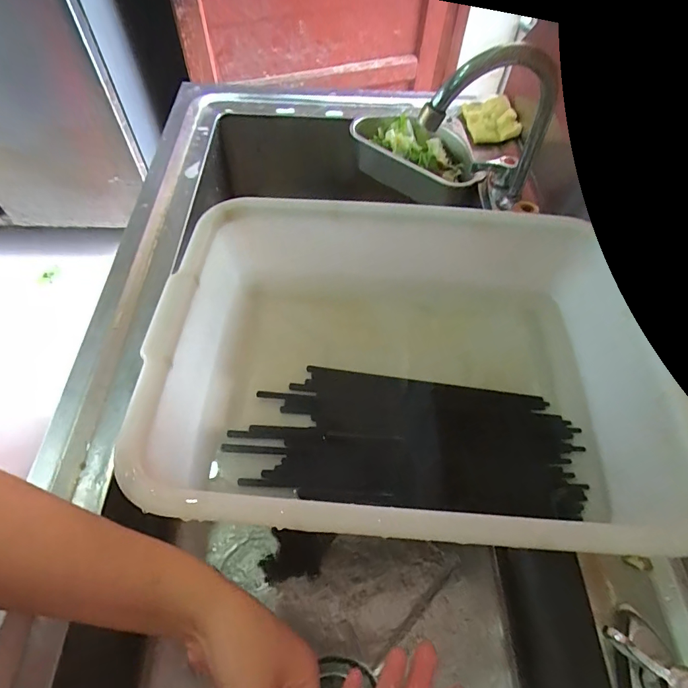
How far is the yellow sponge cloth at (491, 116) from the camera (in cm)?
67.9
